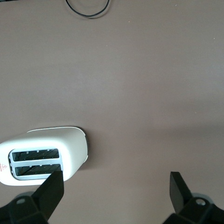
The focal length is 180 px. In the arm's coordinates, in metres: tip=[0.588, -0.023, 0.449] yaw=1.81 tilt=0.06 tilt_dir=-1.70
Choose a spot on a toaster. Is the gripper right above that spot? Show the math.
Toaster: pixel (38, 156)
Spot straight below the gripper: (132, 123)
Error right in the picture ≈ -0.257 m
Error up in the picture ≈ -0.074 m
Picture right, in the arm's axes = (cos(yaw), sin(yaw)) = (cos(1.81), sin(1.81)) = (-0.237, 0.972)
Picture up, in the arm's axes = (-sin(yaw), cos(yaw)) = (-0.972, -0.237)
Move = error right · picture right + error up · picture up = -0.257 · (-0.237, 0.972) + (-0.074) · (-0.972, -0.237) = (0.133, -0.232) m
Goal = tip + move = (0.588, -0.023) + (0.133, -0.232) = (0.721, -0.255) m
Distance to move = √(0.133² + (-0.232)²) = 0.267 m
Lined up (within 0.02 m)? 0.267 ≥ 0.02, so no
